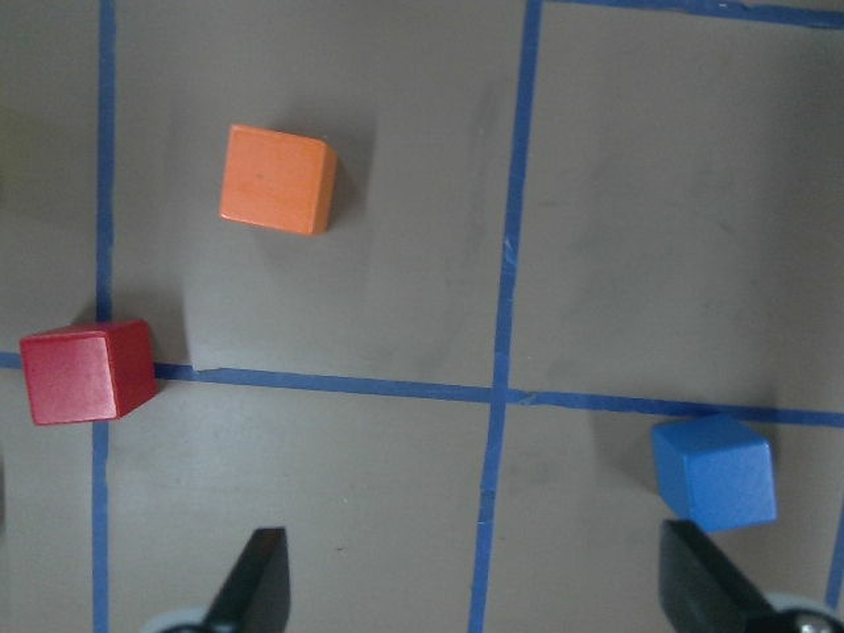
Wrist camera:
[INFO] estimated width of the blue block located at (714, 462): 6.7 cm
